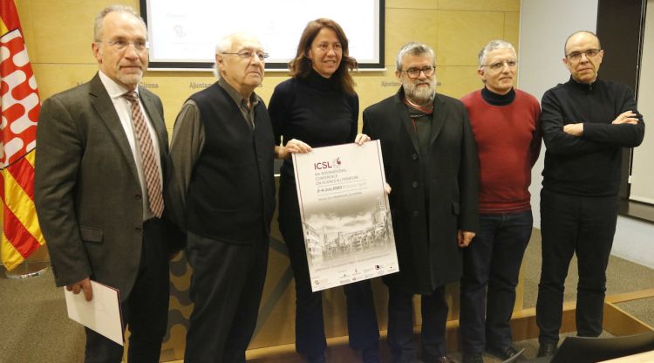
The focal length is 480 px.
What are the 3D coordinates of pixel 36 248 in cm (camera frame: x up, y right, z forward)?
(-56, -242, 401)

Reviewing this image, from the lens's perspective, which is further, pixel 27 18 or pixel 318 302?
pixel 27 18

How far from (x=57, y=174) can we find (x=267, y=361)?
142 centimetres

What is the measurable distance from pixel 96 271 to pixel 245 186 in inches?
22.7

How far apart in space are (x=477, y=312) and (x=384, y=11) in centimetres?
354

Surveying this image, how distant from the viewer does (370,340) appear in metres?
2.27

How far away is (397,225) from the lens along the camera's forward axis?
218 centimetres

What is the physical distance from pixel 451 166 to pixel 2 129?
3.56m

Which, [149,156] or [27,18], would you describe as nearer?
[149,156]

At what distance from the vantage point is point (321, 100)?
2072mm

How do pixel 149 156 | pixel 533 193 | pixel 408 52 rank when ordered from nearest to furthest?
pixel 149 156, pixel 408 52, pixel 533 193

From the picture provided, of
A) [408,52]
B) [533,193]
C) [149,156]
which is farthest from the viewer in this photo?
[533,193]

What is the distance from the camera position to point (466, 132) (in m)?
2.18

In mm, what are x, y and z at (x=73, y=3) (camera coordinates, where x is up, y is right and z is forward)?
(1582, -2247, 4270)

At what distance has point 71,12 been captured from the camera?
427cm

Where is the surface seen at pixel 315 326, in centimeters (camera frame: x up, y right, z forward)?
(-66, -5, 220)

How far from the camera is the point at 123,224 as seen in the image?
162cm

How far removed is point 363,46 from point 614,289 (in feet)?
10.3

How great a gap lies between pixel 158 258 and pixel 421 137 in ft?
3.92

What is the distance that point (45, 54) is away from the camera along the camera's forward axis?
168 inches

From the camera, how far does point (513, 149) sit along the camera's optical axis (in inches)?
89.5

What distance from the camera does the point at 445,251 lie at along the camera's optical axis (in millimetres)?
2164

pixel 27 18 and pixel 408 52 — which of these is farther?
pixel 27 18
